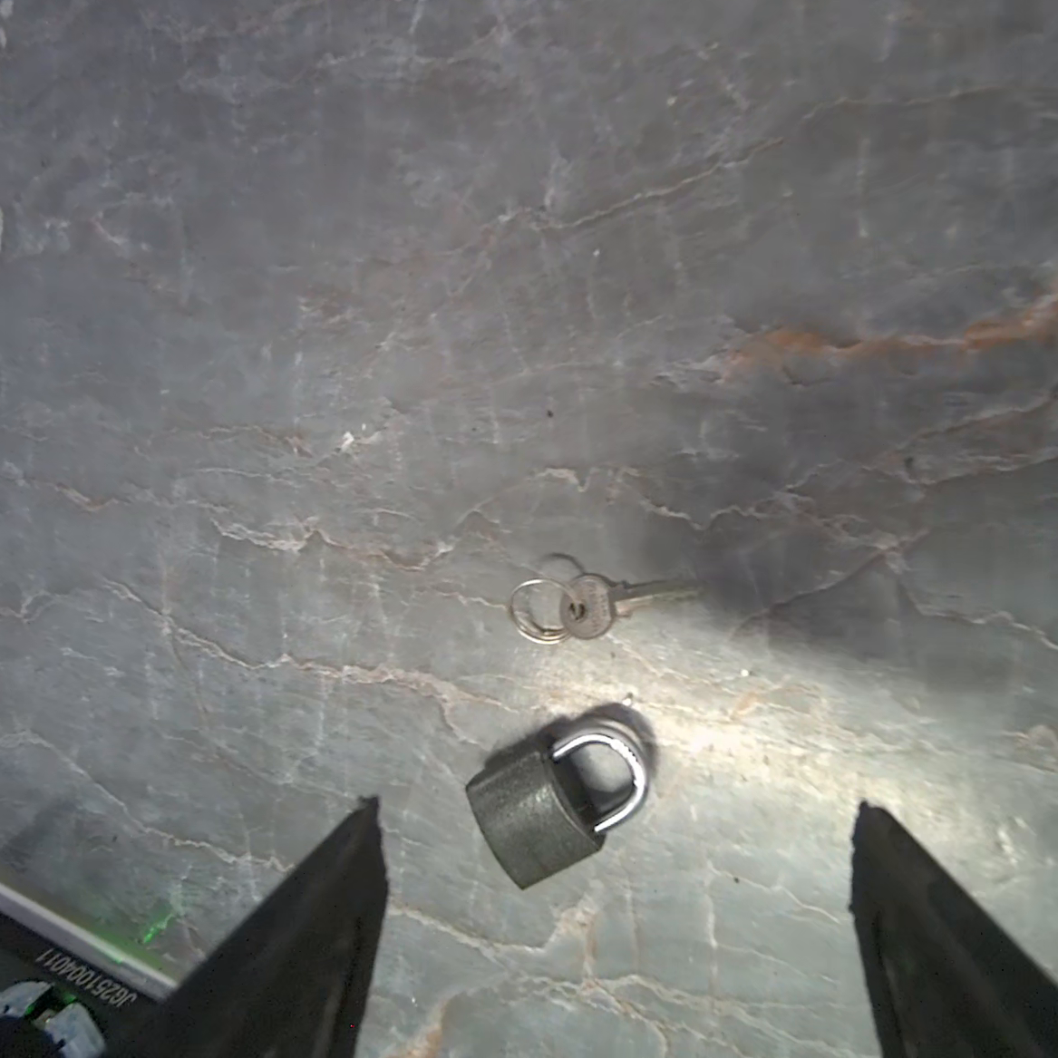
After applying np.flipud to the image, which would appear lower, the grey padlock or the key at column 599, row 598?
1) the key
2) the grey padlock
1
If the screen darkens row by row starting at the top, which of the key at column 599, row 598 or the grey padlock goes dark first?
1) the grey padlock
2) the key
2
